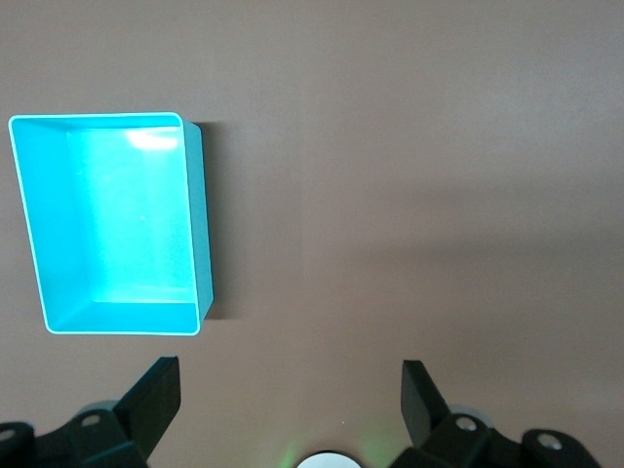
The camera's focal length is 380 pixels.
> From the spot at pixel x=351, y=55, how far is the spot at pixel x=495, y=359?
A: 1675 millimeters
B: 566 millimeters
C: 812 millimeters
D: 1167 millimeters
B: 566 millimeters
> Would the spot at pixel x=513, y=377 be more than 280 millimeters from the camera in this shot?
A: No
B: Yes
B: Yes
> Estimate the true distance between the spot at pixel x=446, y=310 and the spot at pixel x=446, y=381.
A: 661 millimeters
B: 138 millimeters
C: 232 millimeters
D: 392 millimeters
B: 138 millimeters
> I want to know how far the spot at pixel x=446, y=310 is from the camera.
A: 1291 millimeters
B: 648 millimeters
B: 648 millimeters
